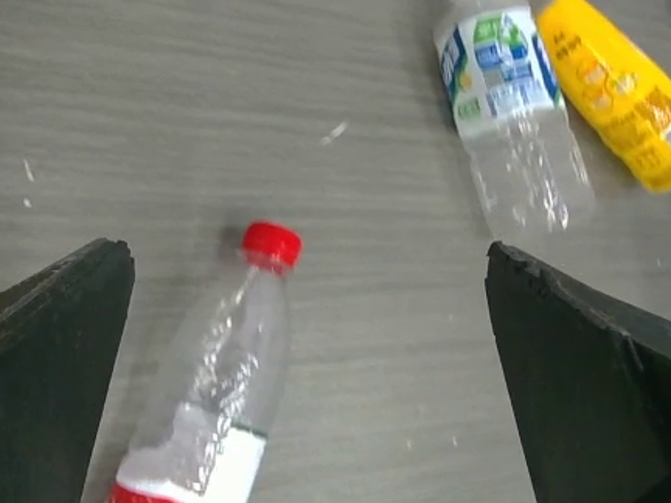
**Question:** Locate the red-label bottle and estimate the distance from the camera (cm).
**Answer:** 204,424, 28.1 centimetres

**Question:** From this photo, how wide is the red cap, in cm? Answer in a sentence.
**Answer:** For the red cap, the width is 2.2 centimetres.

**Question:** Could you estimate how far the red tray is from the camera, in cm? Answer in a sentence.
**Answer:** There isn't a red tray in this view.

